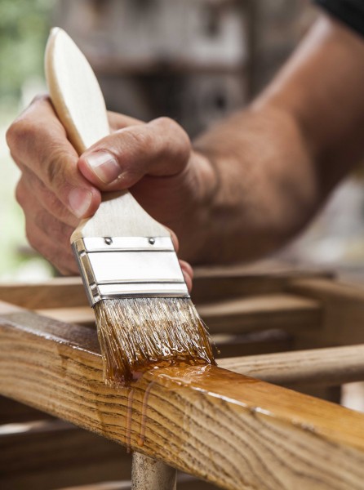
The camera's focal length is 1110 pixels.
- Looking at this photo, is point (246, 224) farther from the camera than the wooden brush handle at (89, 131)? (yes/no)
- yes
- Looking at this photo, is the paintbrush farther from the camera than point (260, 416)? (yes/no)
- yes
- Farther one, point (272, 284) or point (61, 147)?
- point (272, 284)
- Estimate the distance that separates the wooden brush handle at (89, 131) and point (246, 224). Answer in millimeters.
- Around 289 millimetres, point to point.
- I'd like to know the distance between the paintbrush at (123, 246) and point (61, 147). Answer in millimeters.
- Approximately 76 millimetres.
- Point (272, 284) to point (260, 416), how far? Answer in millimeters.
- Approximately 371 millimetres.
